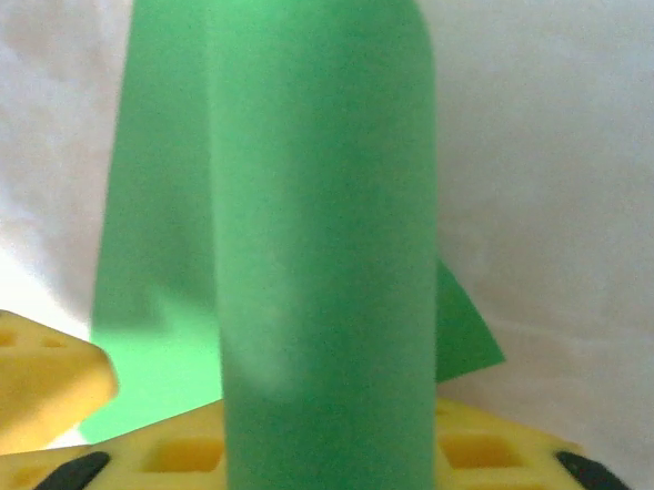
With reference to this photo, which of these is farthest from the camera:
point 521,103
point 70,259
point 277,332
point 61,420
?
point 70,259

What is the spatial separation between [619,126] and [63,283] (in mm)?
169

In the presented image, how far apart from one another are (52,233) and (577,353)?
0.528ft

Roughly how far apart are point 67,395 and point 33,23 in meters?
0.11

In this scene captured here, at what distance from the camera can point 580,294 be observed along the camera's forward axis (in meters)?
0.07

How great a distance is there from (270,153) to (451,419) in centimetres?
5.6

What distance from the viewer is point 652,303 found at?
6.7 cm

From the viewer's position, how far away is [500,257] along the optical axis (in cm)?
7.7

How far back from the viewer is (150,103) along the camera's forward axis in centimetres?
11.2

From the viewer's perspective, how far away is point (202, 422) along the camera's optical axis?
0.242 ft

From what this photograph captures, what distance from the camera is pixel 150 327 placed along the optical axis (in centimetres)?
13.6

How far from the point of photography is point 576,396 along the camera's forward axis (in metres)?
0.08

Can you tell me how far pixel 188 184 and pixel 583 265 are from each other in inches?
3.55

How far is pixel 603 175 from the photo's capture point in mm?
66

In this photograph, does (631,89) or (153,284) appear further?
(153,284)

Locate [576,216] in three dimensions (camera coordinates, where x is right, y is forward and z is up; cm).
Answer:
(4.0, 7.0, 0.5)

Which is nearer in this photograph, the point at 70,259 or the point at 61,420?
the point at 61,420

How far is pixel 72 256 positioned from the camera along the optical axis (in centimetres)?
14.9

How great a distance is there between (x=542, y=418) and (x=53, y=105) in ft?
0.51

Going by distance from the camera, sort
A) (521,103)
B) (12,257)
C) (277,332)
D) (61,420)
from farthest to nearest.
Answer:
(12,257) > (61,420) > (521,103) > (277,332)

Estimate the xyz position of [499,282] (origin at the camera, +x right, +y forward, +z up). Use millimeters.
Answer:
(31, 79, -7)

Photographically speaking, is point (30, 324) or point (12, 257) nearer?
point (30, 324)

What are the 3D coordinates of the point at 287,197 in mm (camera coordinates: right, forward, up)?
(-4, 44, 5)
